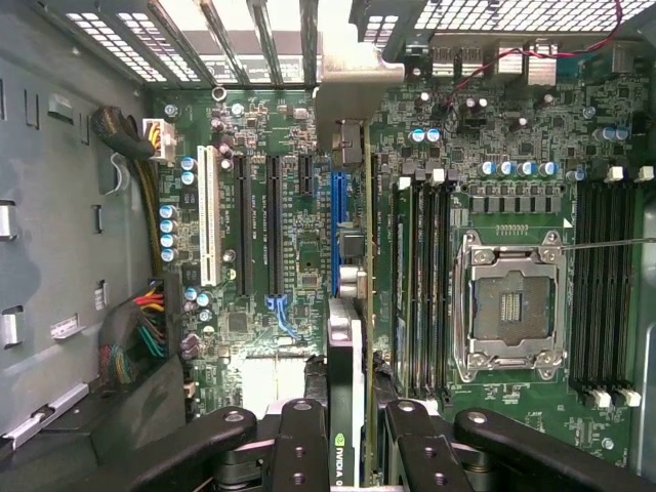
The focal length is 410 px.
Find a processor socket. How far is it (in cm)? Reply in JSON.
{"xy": [508, 287], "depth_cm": 26.8}
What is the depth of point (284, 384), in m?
0.267
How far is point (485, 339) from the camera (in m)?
0.269
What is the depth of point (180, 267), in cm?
26.0
